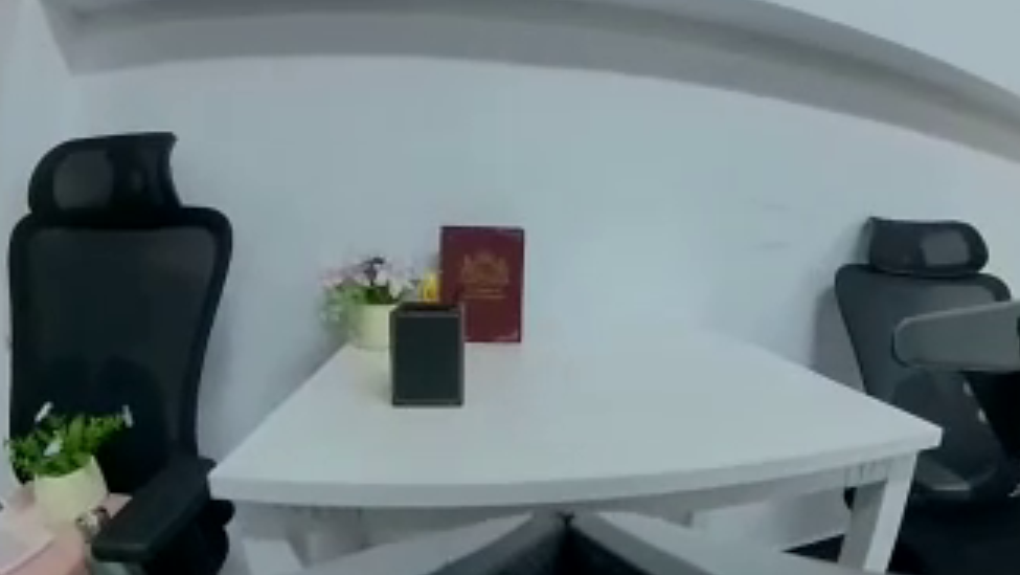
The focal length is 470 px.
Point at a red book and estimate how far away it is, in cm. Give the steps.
Pixel: (481, 262)
Edges: (444, 284), (522, 284)
Apparent size = 522 − 444 = 78 px
True size ≈ 14.9 cm
Distance from the camera = focal length × true size / apparent size = 470 × 14.9 / 78 = 89.8 cm
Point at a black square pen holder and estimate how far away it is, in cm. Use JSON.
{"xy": [425, 334], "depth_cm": 54.7}
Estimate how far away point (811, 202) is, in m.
1.11
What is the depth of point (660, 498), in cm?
43.3
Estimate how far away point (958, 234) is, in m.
1.04
